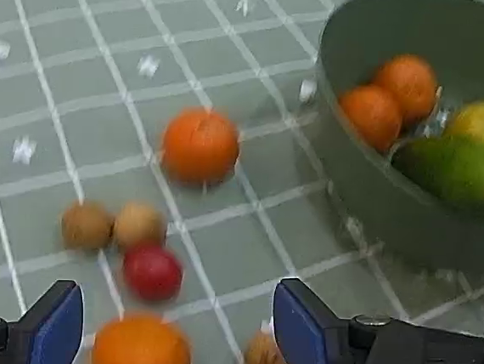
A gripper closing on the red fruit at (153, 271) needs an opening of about 2.9 cm.
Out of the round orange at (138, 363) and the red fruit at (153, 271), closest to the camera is the round orange.
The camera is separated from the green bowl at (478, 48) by 40.2 cm.
